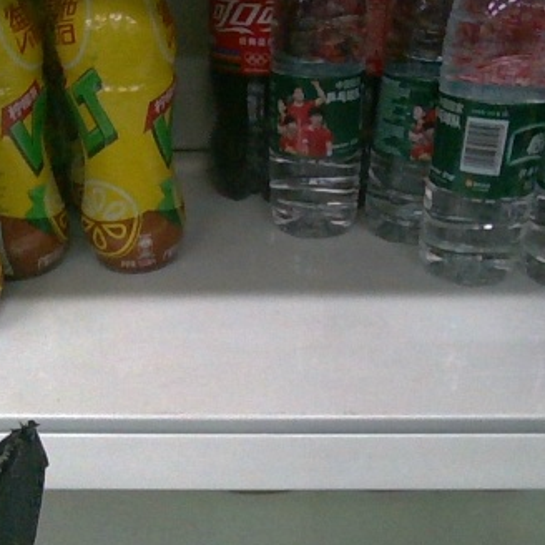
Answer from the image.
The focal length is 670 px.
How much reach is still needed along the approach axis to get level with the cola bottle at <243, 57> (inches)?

16.4 inches

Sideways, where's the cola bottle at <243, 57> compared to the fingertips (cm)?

1.5 centimeters left

